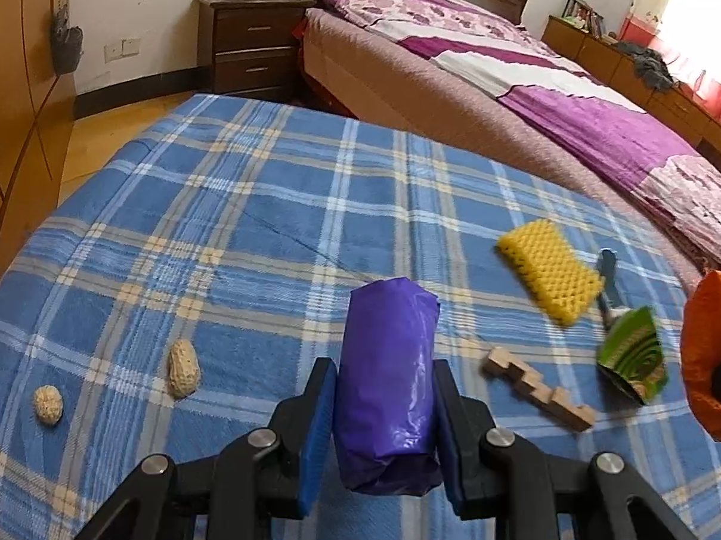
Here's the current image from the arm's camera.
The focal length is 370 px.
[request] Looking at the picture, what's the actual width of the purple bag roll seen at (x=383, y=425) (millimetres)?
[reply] About 29 mm.
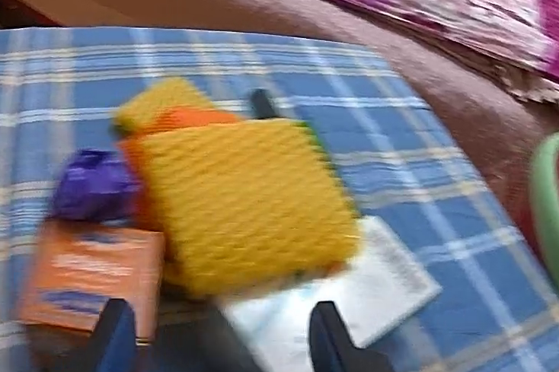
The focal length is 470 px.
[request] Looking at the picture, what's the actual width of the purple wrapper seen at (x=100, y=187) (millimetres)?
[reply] About 31 mm.
